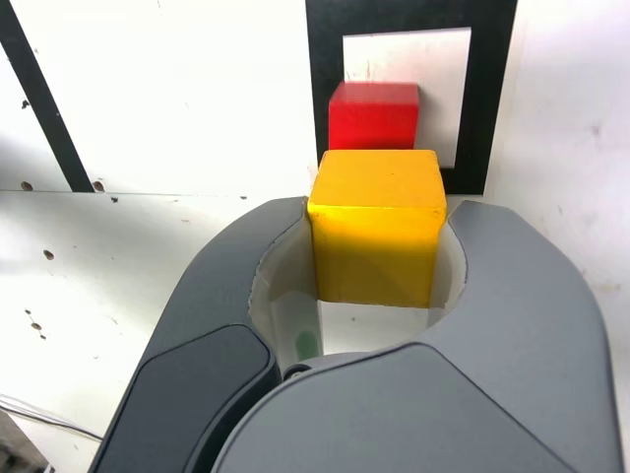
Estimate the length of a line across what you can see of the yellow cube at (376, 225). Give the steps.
Real size ~ 5.2 cm
Opposite edges: (376, 151), (376, 304)
Apparent size = 304 - 151 = 153 px
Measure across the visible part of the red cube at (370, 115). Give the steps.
Real size ~ 4.0 cm
Opposite edges: (329, 115), (418, 115)
Apparent size = 418 - 329 = 89 px
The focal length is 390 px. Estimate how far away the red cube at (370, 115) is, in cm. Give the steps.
Distance = focal length * real size / apparent size = 390 * 4.0 / 89 = 17.5 cm
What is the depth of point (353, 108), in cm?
17.1
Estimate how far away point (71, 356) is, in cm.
41.5
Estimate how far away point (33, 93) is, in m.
0.246
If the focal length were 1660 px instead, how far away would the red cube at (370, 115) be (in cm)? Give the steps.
Distance = focal length * real size / apparent size = 1660 * 4.0 / 89 = 74.6 cm
